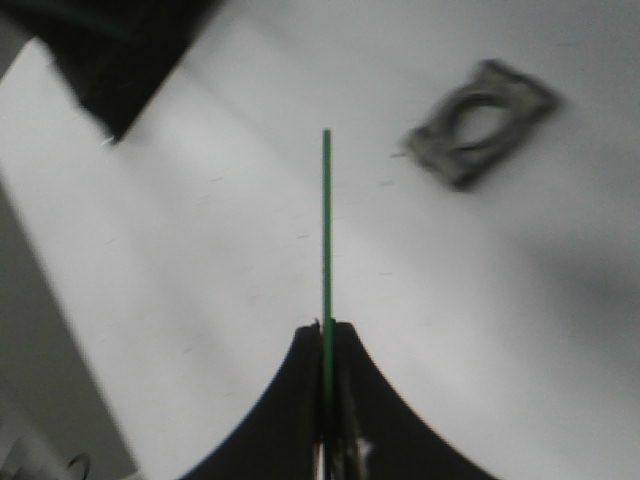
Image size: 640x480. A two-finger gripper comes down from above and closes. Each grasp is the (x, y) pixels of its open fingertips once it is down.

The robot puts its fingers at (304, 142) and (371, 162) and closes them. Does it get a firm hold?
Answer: No

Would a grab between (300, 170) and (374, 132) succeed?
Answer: Yes

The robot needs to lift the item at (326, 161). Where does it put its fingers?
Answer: [[319, 178], [362, 152]]

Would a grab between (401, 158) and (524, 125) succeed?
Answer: No

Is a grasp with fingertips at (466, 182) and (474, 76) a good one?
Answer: No

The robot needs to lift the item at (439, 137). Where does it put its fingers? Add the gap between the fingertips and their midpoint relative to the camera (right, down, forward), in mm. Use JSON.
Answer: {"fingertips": [[432, 96], [527, 166]], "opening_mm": 61, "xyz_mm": [74, -46, 228]}

